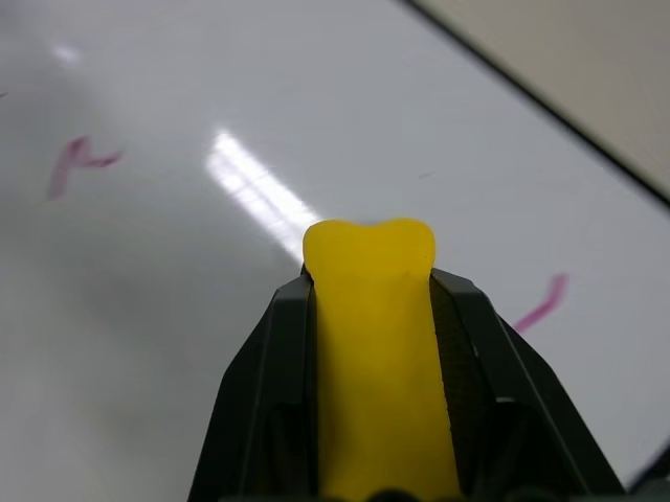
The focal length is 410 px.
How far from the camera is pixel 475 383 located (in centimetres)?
6.6

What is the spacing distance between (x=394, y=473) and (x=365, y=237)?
51 millimetres

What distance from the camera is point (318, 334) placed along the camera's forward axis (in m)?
0.088

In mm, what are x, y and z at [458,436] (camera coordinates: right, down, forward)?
(23, 33, 73)

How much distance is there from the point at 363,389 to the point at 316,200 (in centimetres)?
6.9

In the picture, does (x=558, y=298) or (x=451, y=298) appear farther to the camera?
(x=558, y=298)

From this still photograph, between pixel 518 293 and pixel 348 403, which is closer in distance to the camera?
pixel 348 403

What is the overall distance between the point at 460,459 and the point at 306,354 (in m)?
0.034

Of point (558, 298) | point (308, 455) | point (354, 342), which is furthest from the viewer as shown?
point (558, 298)

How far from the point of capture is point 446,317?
8.3cm

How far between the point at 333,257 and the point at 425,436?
0.043 metres

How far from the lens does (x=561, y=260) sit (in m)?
0.127

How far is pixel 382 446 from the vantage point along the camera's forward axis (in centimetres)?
7.8

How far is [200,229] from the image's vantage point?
5.27 inches

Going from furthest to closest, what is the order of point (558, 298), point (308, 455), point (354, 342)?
point (558, 298)
point (354, 342)
point (308, 455)

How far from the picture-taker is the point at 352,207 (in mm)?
134

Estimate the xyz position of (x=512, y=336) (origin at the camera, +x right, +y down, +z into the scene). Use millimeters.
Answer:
(32, 15, 72)

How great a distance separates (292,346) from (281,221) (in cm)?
7.0

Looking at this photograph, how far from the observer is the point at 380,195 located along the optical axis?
0.134m

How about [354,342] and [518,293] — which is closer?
[354,342]

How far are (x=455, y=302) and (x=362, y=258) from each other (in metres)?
0.026

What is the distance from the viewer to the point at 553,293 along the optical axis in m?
0.125

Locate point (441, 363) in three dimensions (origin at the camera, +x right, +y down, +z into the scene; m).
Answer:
(0.023, 0.023, 0.085)
